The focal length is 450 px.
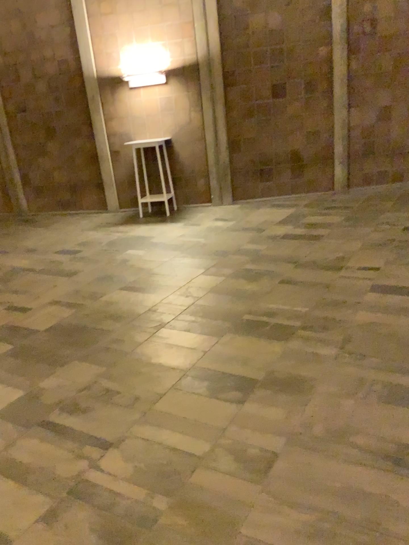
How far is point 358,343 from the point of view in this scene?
2.83 meters

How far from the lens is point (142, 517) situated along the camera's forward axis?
5.73 ft

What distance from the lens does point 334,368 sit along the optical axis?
2.59 meters

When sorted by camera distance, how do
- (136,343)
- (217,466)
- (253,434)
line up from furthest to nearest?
(136,343)
(253,434)
(217,466)

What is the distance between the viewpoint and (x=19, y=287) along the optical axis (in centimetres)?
457

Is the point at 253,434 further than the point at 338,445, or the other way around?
the point at 253,434

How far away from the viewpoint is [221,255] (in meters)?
4.85

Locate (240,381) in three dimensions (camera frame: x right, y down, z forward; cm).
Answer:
(21, 65, 259)

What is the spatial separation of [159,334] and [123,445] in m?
1.16

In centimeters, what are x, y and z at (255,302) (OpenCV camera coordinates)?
(42, 29, 362)

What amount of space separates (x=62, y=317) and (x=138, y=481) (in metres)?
2.07

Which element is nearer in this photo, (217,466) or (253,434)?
(217,466)

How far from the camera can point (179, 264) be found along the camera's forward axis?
472 cm

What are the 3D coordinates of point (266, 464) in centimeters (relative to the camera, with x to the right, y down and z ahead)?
(27, 85, 195)

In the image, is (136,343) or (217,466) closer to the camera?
(217,466)

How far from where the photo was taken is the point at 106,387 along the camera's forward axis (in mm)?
2660

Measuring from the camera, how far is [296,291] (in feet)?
12.2

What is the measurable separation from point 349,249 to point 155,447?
322 cm

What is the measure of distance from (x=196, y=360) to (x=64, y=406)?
833mm

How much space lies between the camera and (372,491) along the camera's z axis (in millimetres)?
1744

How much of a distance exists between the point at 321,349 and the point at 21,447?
1.77m

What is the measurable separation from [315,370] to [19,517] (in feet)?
5.36

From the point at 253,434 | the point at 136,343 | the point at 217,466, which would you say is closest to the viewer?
the point at 217,466
